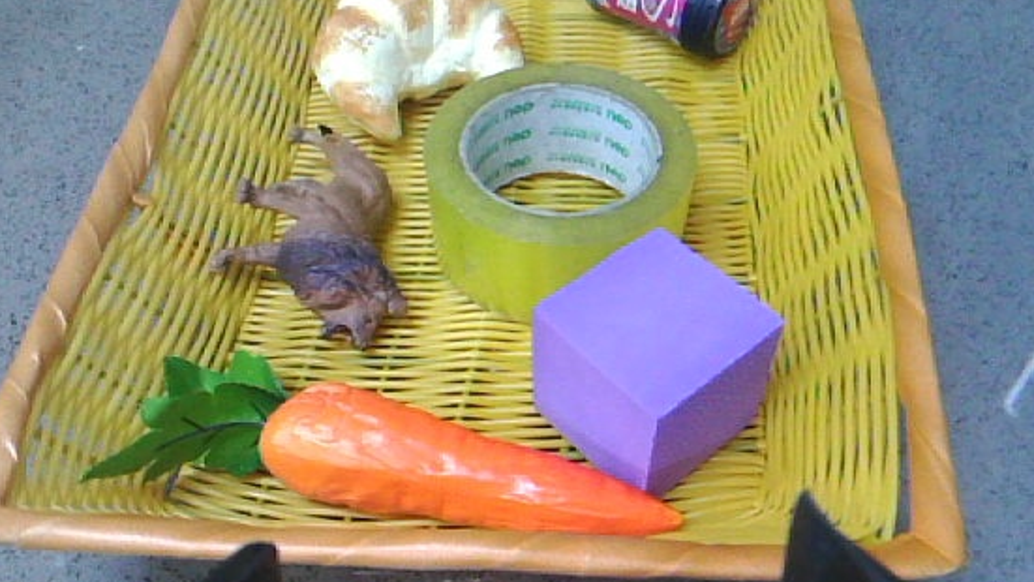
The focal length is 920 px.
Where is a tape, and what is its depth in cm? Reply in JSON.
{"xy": [539, 117], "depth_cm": 40.8}
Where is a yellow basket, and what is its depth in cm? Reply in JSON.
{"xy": [798, 209], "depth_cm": 38.3}
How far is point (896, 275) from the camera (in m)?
0.316
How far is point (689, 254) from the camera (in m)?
0.317
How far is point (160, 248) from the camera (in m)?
0.359
